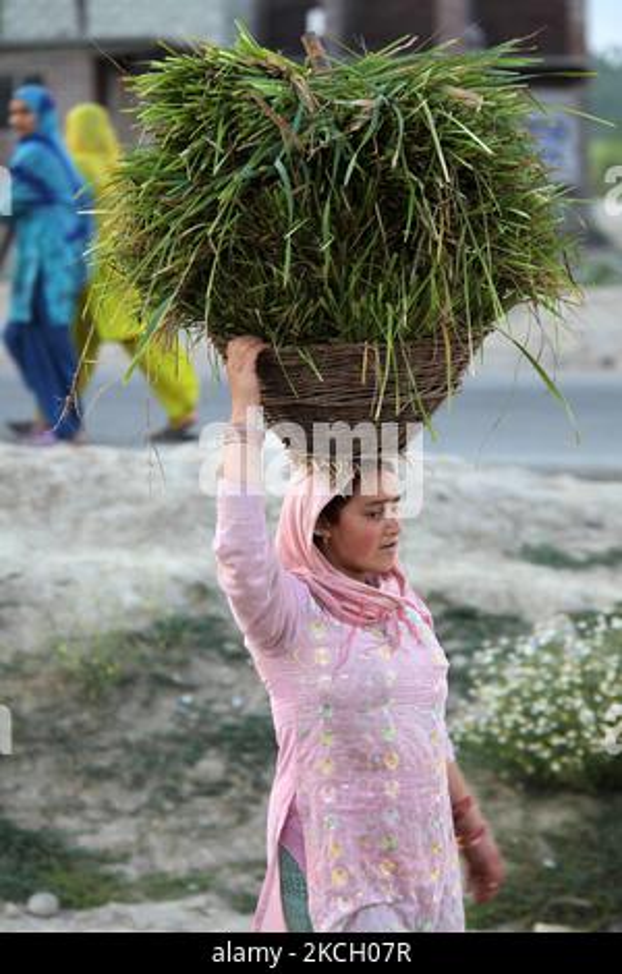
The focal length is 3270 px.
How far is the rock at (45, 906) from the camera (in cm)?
856.8
